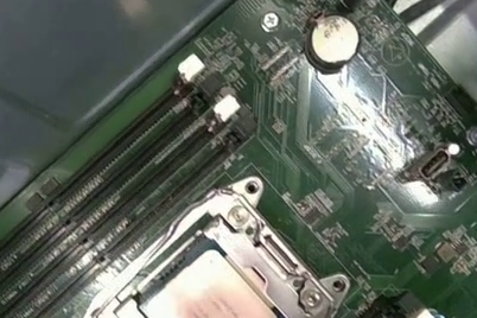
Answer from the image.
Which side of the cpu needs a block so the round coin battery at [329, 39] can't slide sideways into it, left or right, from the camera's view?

Right

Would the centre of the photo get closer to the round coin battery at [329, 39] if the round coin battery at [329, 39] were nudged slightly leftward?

Yes

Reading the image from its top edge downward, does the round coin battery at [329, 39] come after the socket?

No

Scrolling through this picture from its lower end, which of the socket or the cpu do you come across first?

The cpu

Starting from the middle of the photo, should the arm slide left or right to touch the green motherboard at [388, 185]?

Right

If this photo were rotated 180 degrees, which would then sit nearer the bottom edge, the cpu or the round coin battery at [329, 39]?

The round coin battery

